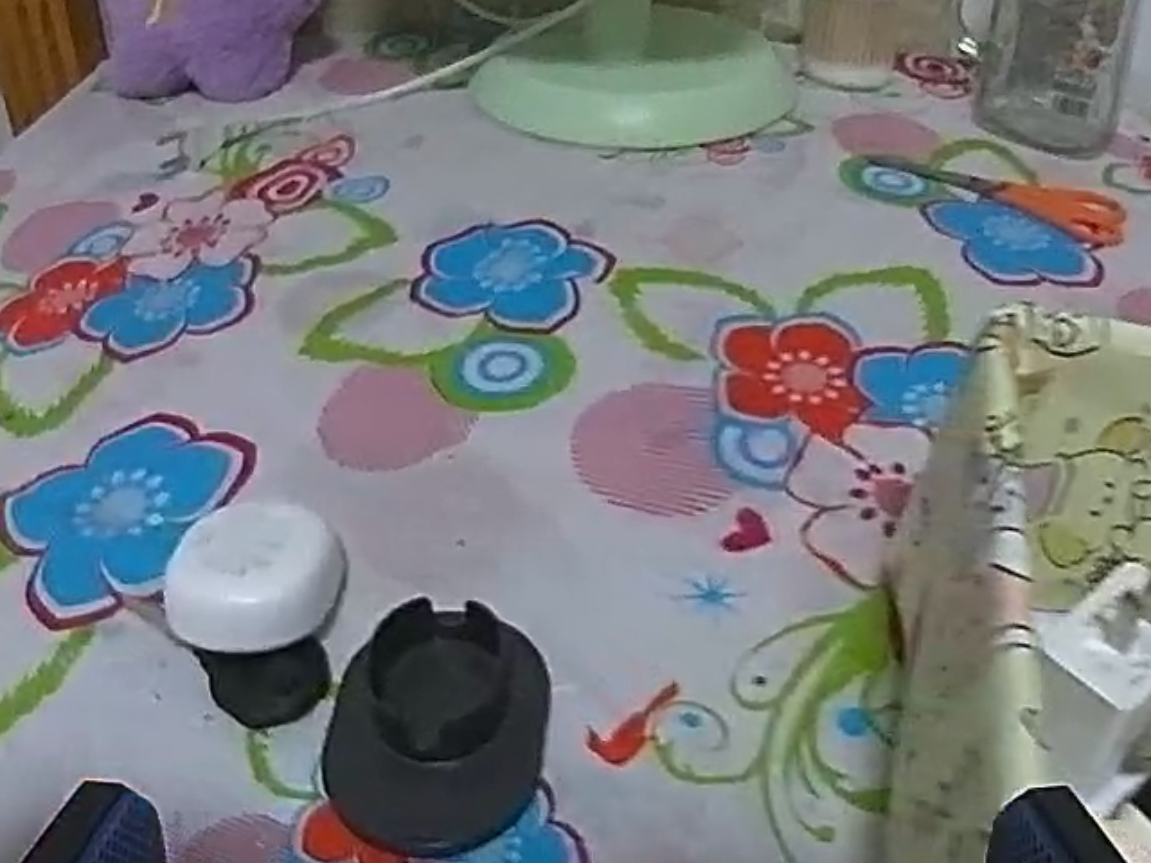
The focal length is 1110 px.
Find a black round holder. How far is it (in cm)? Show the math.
Location: (439, 730)
Edge pixels: (334, 702), (543, 756)
Apparent size = √((543 − 334)² + (756 − 702)²) = 216 px
Actual size ≈ 5.5 cm
Distance from the camera = focal length × actual size / apparent size = 1110 × 5.5 / 216 = 28.3 cm
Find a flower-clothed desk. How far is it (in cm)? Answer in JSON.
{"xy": [403, 272], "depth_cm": 43.0}
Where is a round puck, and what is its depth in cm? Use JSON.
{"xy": [254, 583], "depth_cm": 27.4}
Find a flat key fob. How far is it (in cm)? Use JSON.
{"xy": [268, 685], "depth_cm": 27.7}
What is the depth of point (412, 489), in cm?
33.5
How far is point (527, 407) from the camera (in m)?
0.364
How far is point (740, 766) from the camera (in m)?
0.260
